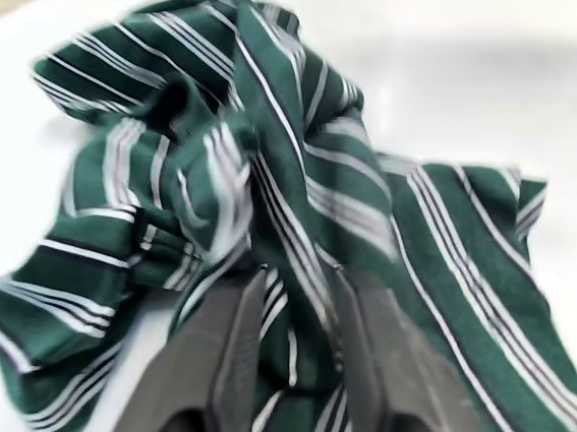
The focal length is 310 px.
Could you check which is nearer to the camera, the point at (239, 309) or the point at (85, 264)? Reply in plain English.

Looks like the point at (239, 309).

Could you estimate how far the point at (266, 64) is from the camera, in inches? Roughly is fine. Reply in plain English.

Close to 4 inches.

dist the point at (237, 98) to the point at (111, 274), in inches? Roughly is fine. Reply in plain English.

approx 3 inches

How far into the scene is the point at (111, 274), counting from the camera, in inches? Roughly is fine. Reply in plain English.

4 inches from the camera.

